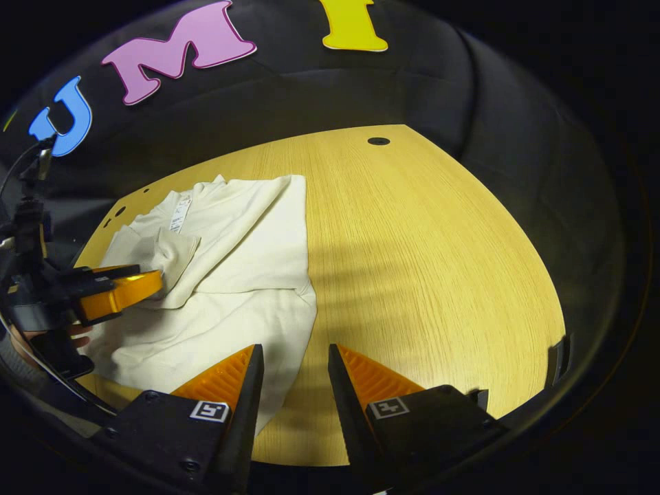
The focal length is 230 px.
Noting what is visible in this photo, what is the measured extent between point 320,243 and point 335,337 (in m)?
0.139

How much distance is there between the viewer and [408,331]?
19.6cm

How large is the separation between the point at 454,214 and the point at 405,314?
195 mm

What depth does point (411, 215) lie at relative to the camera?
0.304 metres

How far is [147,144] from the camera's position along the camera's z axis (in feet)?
1.364

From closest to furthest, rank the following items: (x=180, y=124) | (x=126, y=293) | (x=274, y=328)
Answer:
(x=126, y=293)
(x=274, y=328)
(x=180, y=124)

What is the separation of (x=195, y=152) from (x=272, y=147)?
0.250 metres

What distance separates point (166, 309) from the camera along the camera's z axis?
0.234 m

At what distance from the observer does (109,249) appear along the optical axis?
339 millimetres

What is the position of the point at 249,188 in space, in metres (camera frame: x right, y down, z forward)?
(-0.153, -0.132, 0.395)

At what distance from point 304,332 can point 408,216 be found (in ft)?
0.727

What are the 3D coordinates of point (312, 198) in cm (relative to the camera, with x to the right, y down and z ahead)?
(-2.7, -9.3, 36.2)

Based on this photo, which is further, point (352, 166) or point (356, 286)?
point (352, 166)

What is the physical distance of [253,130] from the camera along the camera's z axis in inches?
20.82

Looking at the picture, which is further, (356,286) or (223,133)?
(223,133)

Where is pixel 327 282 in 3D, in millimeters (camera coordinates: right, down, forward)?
(-2, 44, 248)

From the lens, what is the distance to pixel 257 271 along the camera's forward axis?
0.263 metres

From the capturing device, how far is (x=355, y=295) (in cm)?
23.2

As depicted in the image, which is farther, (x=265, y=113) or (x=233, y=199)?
(x=265, y=113)

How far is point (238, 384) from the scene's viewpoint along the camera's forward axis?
87 mm

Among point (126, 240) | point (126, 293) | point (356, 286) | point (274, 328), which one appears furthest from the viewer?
point (126, 240)

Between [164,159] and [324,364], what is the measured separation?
752 mm

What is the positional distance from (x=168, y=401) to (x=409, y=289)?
9.24 inches
